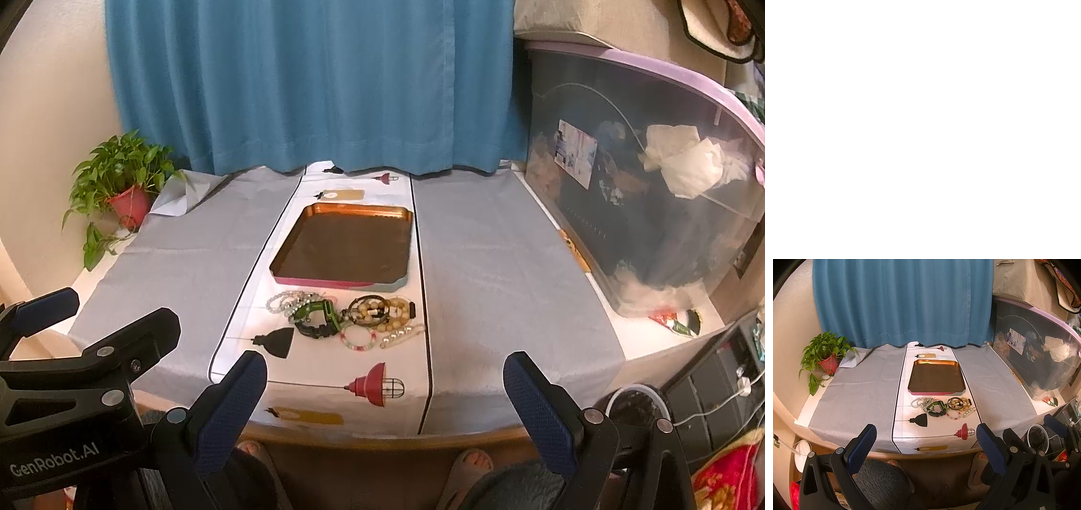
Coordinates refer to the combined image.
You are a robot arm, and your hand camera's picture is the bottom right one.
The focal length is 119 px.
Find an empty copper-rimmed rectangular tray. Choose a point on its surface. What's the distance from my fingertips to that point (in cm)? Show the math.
Where the fingertips would meet: at (925, 421), depth ≈ 13.1 cm
Empty copper-rimmed rectangular tray: at (937, 378), depth ≈ 58.2 cm
Forward = object depth - fingertip depth = 58.2 - 13.1 = 45.1 cm
Right of the fingertips ≈ 5.4 cm
Down from the fingertips ≈ -9.3 cm
Total distance = √(forward² + right² + down²) = √(45.1² + 5.4² + (-9.3)²) = 46.4 cm
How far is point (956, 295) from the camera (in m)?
0.518
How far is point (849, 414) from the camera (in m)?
0.438
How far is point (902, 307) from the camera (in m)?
0.623
